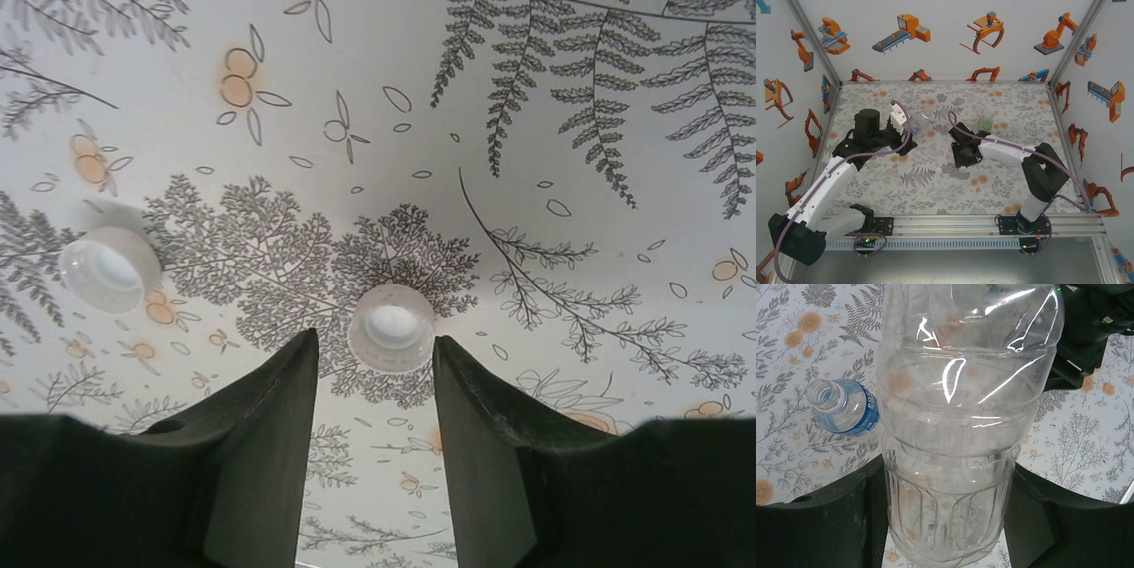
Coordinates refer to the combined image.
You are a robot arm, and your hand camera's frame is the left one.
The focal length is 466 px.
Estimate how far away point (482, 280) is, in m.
0.161
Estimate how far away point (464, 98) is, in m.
0.131
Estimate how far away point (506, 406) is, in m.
0.086
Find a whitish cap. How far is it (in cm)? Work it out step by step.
Pixel: (391, 325)
Edges: (389, 371), (393, 284)
Size in pixels = sqrt((393 - 389)**2 + (371 - 284)**2) = 87 px
Actual size ~ 3.0 cm
Depth = focal length * actual size / size in pixels = 466 * 3.0 / 87 = 16.1 cm
